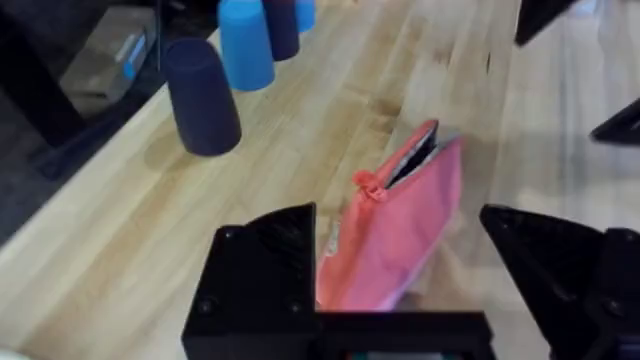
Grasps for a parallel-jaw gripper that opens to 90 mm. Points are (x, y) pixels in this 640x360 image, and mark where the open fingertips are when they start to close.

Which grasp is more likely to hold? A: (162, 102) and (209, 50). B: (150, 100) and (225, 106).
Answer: A

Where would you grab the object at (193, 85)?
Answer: [[157, 89], [236, 76]]

